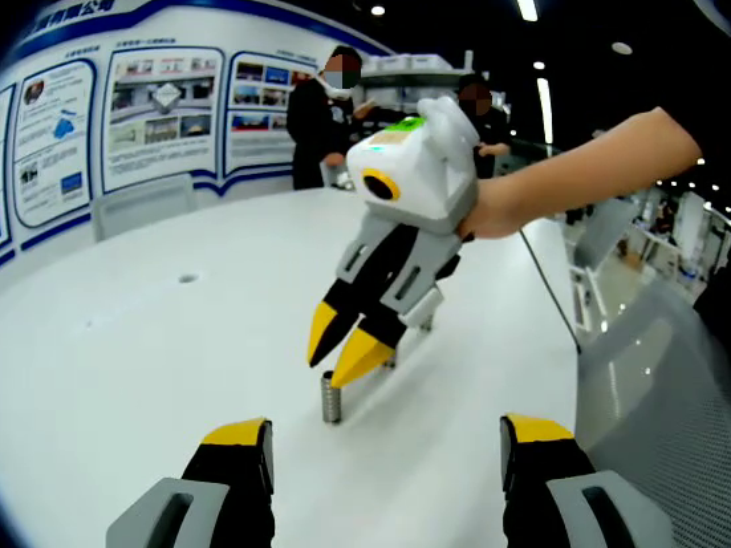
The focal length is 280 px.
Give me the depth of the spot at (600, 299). Looks like 52.6 cm.
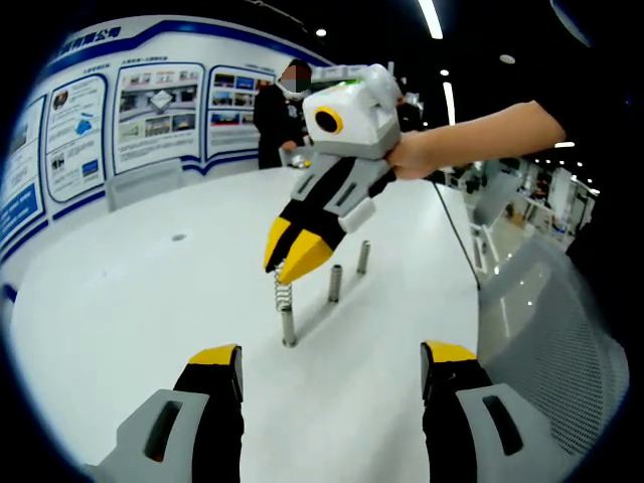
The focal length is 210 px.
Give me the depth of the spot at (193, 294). Looks like 26.9 cm.
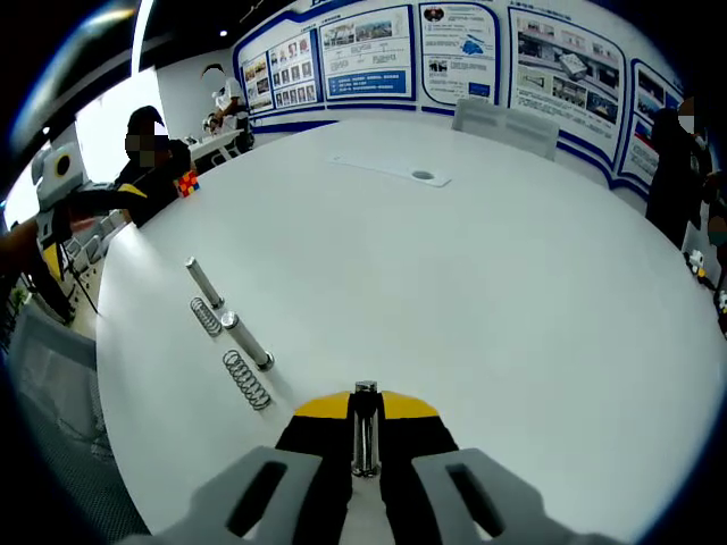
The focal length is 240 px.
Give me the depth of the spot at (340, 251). Looks like 25.2 cm.
